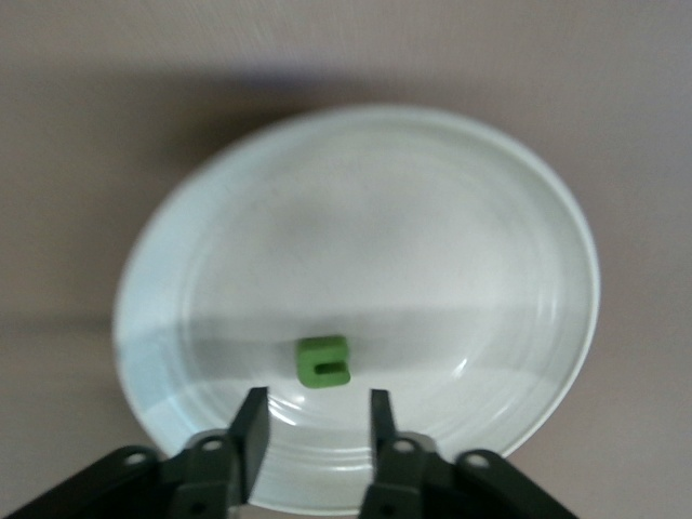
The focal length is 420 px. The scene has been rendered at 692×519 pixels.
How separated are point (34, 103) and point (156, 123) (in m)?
0.040

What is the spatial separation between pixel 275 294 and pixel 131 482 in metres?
0.091

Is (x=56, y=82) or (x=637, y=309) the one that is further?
(x=637, y=309)

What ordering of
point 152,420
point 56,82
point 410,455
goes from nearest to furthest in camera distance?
point 410,455 < point 56,82 < point 152,420

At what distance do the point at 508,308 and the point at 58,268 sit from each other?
7.71 inches

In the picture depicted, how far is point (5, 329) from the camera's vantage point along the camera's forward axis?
176 millimetres

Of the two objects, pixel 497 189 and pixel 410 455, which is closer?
pixel 410 455

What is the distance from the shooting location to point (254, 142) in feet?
0.427

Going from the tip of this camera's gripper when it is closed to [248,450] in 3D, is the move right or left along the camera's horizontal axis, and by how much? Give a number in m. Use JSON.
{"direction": "left", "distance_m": 0.020}

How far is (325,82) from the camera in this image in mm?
150

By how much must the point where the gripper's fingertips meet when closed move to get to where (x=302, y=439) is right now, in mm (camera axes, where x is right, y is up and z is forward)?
(-13, -32, 50)

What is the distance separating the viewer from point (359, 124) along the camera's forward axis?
140 mm

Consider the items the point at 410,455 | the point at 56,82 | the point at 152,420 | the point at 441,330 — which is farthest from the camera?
the point at 441,330

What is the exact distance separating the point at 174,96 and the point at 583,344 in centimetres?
19.5

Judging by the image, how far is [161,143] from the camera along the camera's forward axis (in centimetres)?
15.2

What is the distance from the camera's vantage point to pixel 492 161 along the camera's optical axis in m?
0.155

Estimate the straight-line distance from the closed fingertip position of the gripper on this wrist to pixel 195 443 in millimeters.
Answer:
56

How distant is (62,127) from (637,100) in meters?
0.219

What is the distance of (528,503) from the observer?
0.093 meters

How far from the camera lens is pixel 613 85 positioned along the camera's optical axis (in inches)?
6.44

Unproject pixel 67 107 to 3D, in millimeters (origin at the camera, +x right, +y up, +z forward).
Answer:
(-98, 53, 144)

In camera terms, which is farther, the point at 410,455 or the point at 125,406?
the point at 125,406

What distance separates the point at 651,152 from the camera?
0.178 metres

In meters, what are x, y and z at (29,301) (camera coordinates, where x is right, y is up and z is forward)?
(-0.132, -0.017, 0.172)

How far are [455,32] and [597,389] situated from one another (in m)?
0.205

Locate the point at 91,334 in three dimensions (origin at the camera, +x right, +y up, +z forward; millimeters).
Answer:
(-113, -32, 182)

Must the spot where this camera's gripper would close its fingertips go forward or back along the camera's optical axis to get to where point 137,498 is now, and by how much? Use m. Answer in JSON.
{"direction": "back", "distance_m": 0.062}
